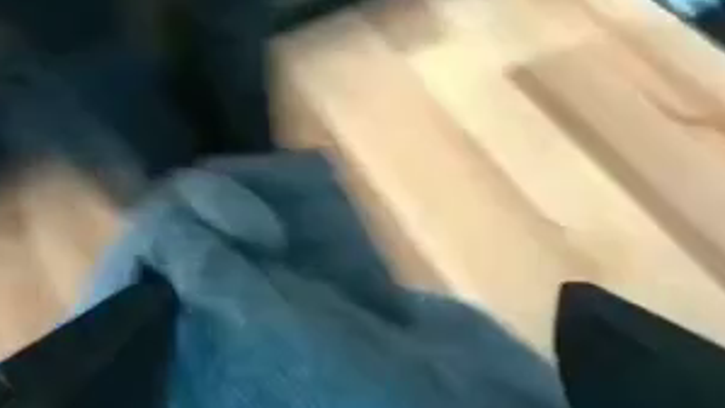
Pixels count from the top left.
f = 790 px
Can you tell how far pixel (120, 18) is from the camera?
0.119 metres

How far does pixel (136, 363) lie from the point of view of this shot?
0.084 metres

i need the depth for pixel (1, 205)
0.373 metres

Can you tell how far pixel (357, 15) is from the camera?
0.433 metres

